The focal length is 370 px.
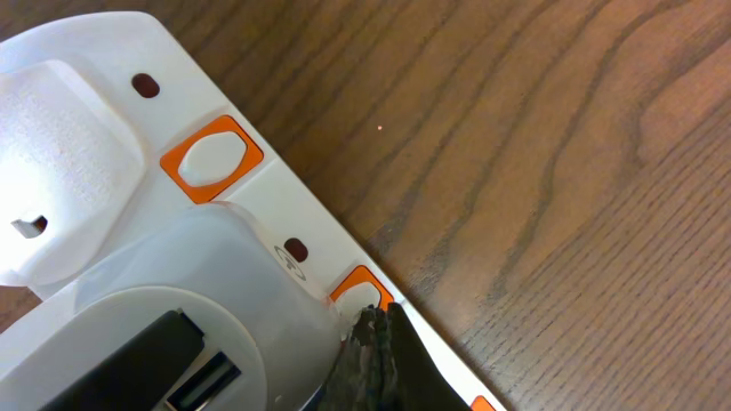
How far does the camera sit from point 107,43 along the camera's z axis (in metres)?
0.089

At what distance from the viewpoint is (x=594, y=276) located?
0.443 feet

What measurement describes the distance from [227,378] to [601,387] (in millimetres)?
141

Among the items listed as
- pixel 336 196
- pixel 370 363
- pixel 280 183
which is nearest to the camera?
pixel 370 363

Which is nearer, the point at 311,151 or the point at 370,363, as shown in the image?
the point at 370,363

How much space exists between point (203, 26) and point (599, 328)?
171mm

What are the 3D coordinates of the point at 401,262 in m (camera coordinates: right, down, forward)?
(0.013, 0.020, 0.125)

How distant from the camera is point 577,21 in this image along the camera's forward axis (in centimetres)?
13.1

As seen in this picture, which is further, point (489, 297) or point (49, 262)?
point (489, 297)

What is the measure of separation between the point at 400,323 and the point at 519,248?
0.223 ft

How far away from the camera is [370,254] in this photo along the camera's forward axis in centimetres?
12.3

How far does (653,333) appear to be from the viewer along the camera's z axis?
139mm

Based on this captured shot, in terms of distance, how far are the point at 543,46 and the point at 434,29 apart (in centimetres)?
4.0

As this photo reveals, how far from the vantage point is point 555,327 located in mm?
134

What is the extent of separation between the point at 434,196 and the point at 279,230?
55 mm

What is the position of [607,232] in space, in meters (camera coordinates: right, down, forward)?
(0.090, 0.011, 0.135)

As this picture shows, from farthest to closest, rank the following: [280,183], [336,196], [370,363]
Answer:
[336,196], [280,183], [370,363]

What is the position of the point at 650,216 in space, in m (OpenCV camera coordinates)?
(0.108, 0.005, 0.137)

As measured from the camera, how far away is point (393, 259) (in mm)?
124

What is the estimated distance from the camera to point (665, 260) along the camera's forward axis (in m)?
0.139

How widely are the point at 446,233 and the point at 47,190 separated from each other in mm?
110

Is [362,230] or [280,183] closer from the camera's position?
[280,183]

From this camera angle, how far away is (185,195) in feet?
0.297
